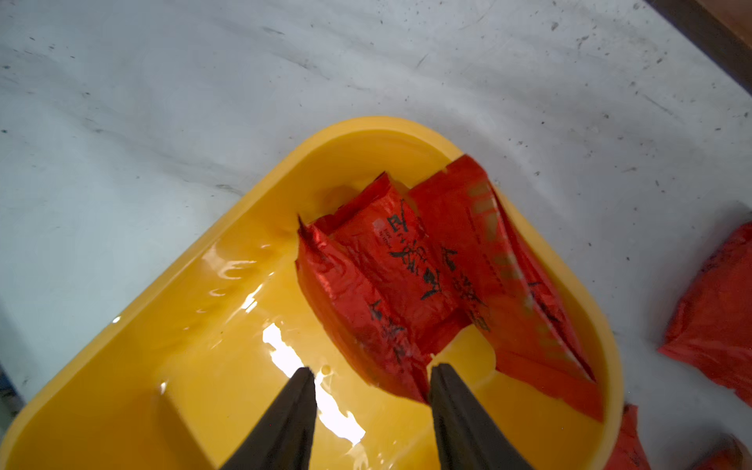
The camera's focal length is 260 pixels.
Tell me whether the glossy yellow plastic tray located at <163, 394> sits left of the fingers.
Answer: yep
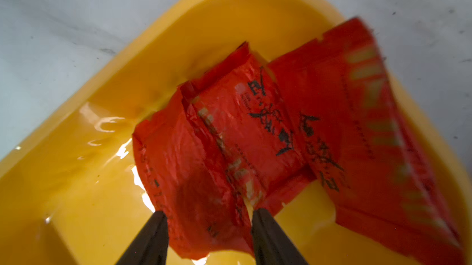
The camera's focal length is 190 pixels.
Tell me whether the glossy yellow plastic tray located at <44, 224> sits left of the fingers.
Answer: yep
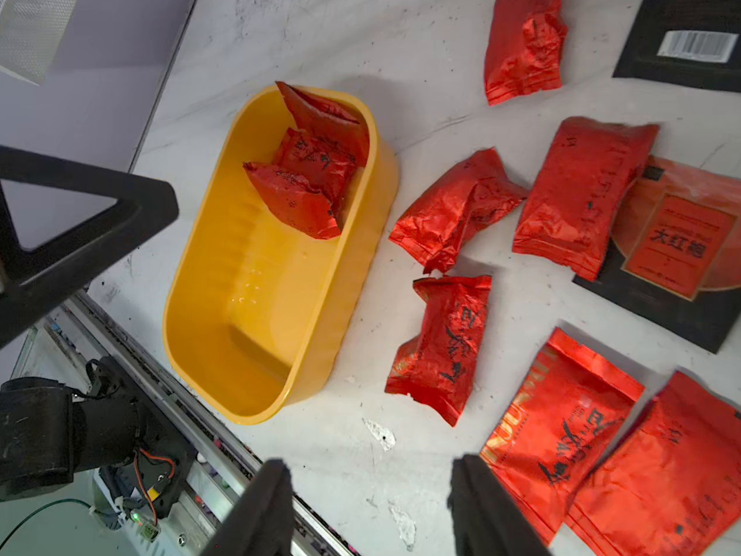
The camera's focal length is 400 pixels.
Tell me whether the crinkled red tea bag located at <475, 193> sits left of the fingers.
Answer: nope
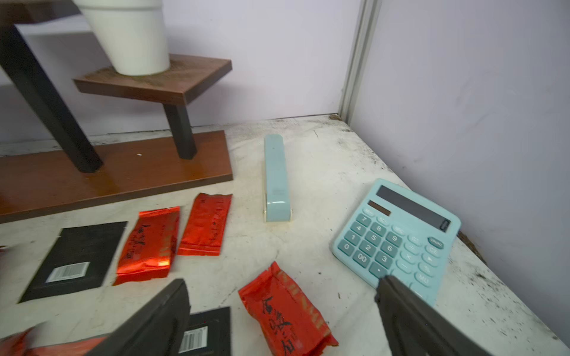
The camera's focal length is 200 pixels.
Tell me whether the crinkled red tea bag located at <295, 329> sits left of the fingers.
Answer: nope
